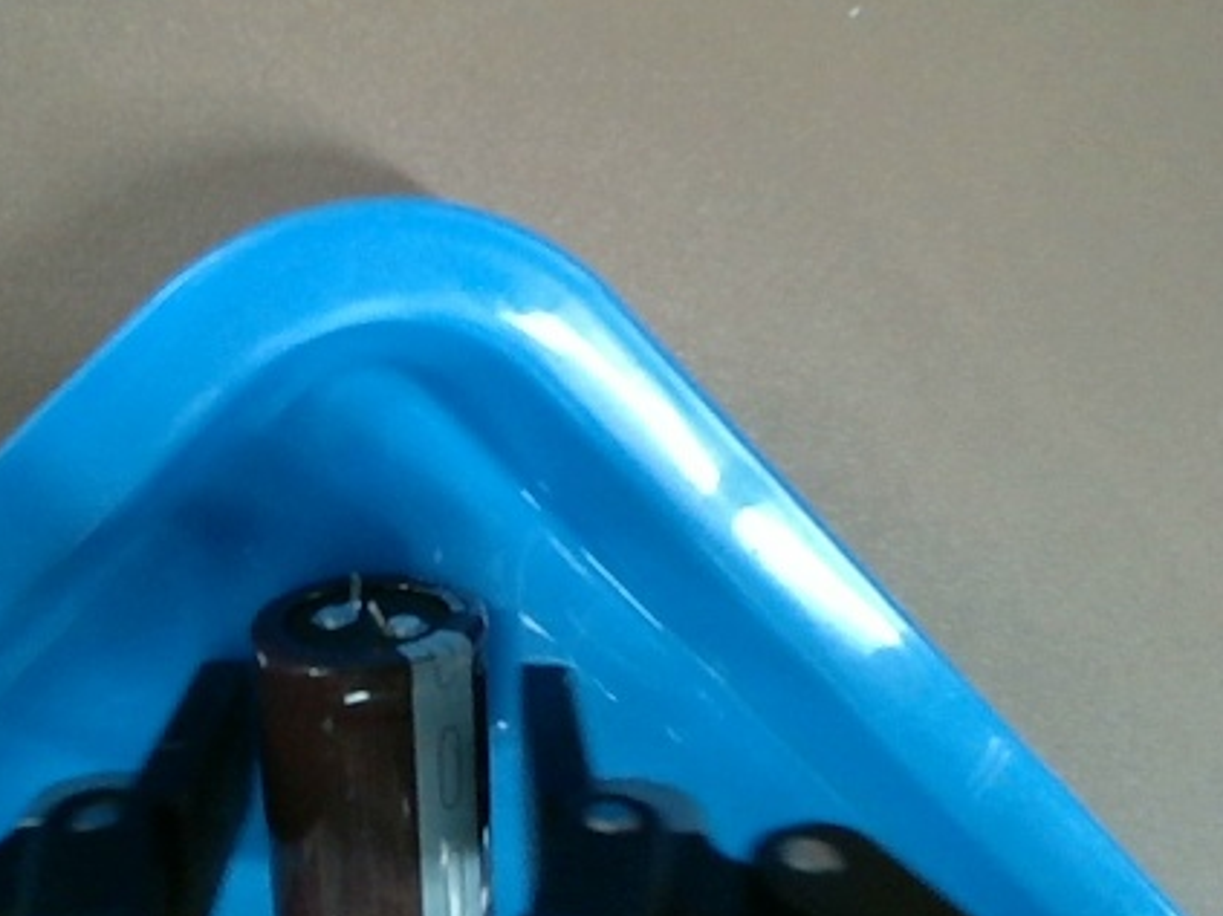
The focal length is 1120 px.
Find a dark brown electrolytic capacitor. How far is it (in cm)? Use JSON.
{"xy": [362, 813], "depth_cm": 13.2}
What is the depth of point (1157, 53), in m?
0.172
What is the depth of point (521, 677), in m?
0.162
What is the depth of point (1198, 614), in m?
0.191
